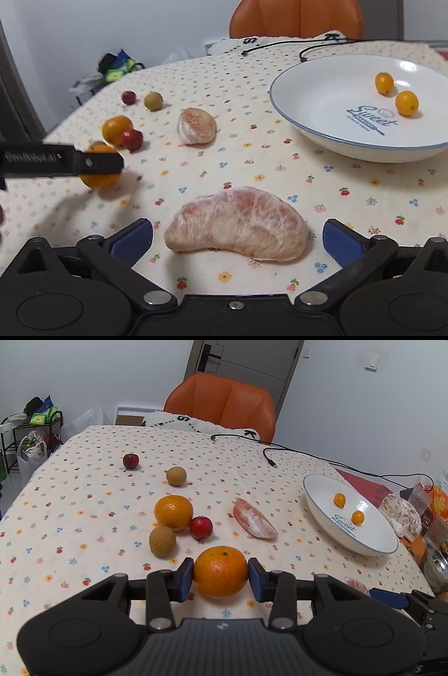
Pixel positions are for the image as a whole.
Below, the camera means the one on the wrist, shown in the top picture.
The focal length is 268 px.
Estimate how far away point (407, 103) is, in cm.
21.4
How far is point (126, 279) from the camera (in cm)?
6.3
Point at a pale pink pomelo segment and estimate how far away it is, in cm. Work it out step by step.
Position in the image: (237, 223)
Edges: (235, 252), (241, 187)
Size in pixels = sqrt((241 - 235)^2 + (252 - 187)^2) = 65 px
Real size: about 4.0 cm
Depth = focal length * real size / size in pixels = 268 * 4.0 / 65 = 16.5 cm
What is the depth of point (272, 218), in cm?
15.0
